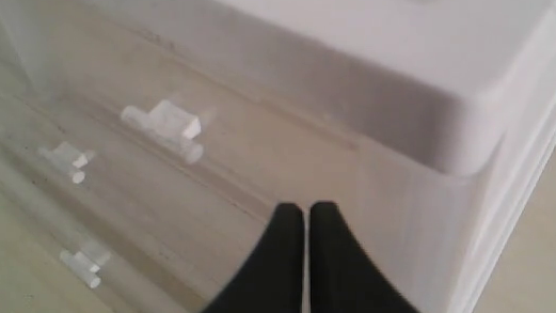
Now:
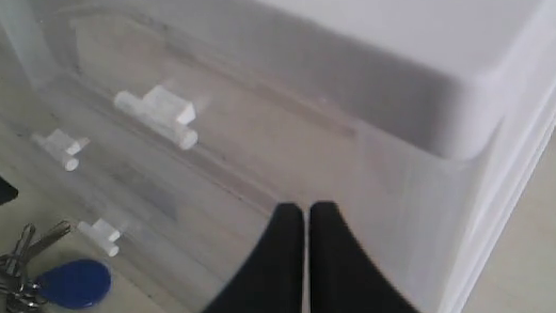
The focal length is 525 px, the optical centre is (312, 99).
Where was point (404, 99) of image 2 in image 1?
[406, 116]
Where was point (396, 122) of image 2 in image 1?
[398, 138]
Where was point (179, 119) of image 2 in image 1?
[185, 133]
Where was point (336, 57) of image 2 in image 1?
[339, 74]
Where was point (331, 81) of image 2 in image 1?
[334, 98]
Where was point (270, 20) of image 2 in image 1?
[274, 38]
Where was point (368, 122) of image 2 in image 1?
[371, 138]
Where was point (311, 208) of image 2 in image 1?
on the gripper
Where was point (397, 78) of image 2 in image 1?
[399, 95]
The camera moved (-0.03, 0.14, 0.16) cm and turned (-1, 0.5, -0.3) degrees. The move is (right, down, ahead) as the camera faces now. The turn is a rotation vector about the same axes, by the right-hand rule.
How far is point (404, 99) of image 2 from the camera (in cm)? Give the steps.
In image 1: (406, 116)
Lens distortion: small
With the camera's turn undone = (406, 116) rotated by (1, -0.5, 0.3) degrees = (401, 107)
Disparity in y = 107 - 99 = 8 px, too small to triangulate
Estimated depth ≈ 8.5 cm
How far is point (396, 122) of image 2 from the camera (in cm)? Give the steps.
In image 1: (398, 138)
Lens distortion: small
With the camera's turn undone = (398, 138) rotated by (1, -0.5, 0.3) degrees = (393, 129)
Disparity in y = 129 - 122 = 7 px, too small to triangulate
Estimated depth ≈ 8.9 cm
